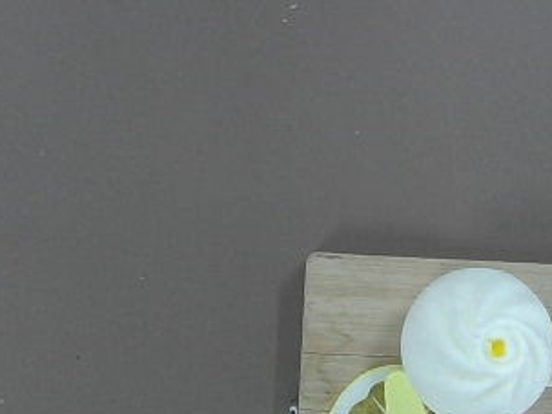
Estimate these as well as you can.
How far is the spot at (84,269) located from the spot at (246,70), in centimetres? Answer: Around 10.8cm, point to point.
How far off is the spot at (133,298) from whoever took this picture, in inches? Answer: About 14.1in.
